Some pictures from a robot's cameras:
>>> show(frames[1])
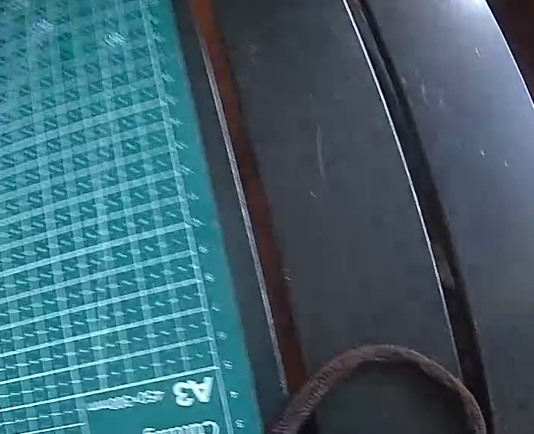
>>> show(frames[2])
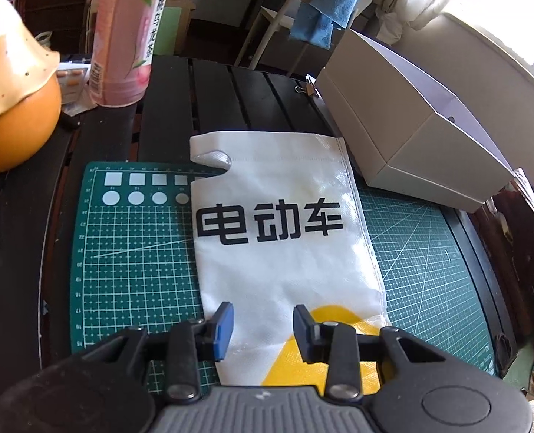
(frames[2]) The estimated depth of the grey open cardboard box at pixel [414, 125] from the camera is 227 mm.
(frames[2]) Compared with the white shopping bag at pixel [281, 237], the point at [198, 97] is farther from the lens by 89 mm.
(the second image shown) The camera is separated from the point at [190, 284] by 166 mm.
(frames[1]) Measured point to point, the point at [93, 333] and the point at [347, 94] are 144 mm apart.
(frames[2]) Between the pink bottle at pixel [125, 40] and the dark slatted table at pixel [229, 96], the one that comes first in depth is the pink bottle.
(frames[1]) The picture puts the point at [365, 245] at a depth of 218 mm.
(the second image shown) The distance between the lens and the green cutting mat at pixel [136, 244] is 166 mm.
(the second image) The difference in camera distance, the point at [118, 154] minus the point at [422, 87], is -198 mm.
